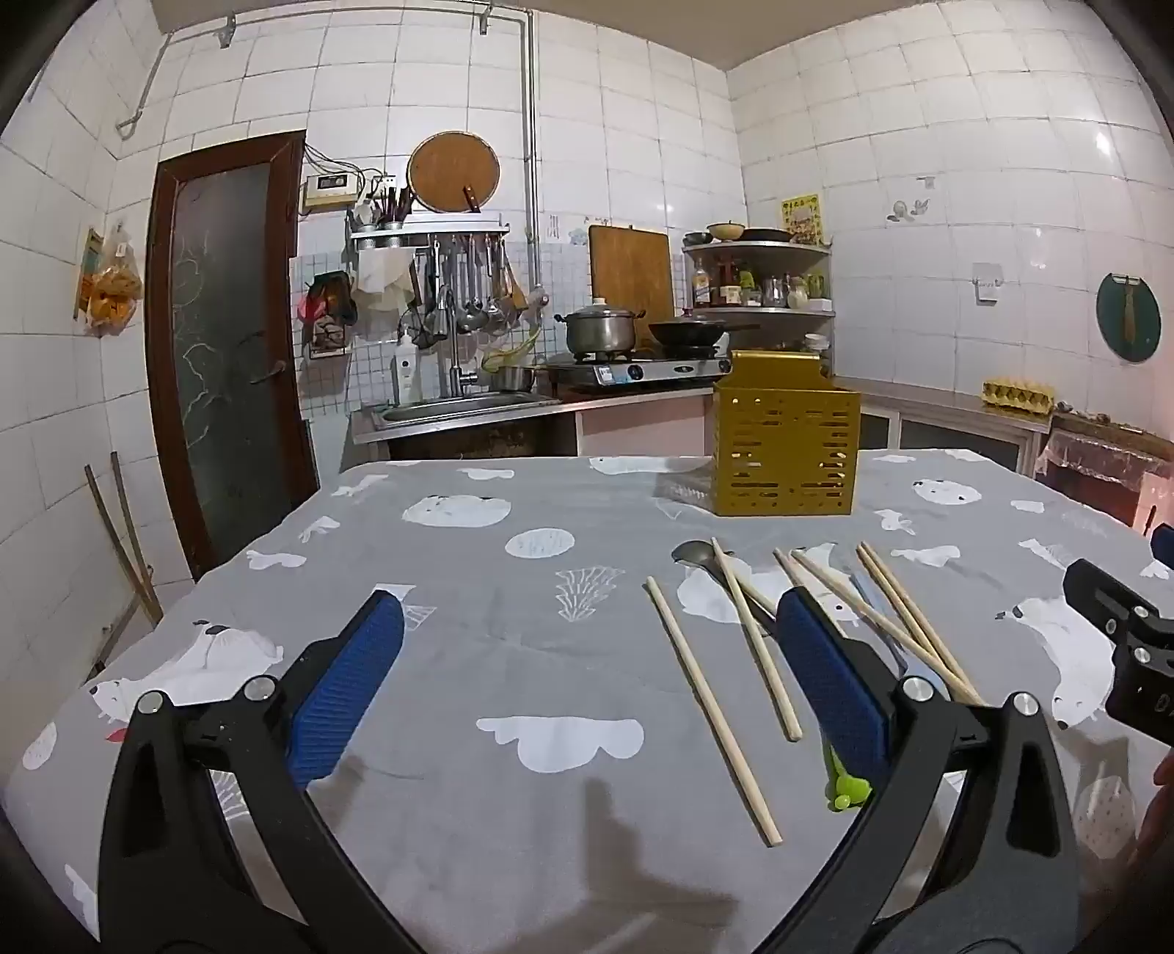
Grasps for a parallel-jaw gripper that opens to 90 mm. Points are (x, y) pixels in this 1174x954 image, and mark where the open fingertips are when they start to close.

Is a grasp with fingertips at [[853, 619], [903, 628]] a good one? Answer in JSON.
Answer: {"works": false, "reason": "slips"}

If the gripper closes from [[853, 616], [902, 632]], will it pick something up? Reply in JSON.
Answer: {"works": false, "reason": "slips"}

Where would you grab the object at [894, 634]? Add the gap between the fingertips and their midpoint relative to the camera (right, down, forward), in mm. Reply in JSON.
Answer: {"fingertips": [[857, 630], [897, 617]], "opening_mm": 37, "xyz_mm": [191, 103, 240]}

